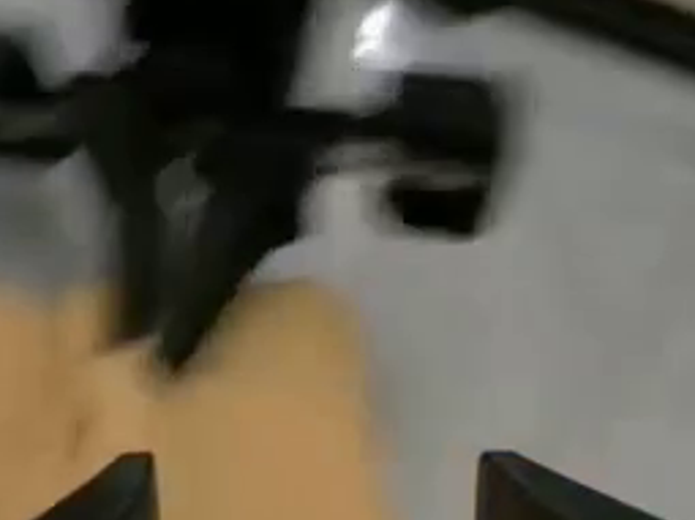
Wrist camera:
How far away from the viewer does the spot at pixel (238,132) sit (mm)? 260
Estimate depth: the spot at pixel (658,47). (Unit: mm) 590
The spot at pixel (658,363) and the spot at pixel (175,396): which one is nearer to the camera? spot at pixel (175,396)
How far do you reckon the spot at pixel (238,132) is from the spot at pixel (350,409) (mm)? 87
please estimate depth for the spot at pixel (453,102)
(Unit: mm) 256
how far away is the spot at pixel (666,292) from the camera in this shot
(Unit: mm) 394
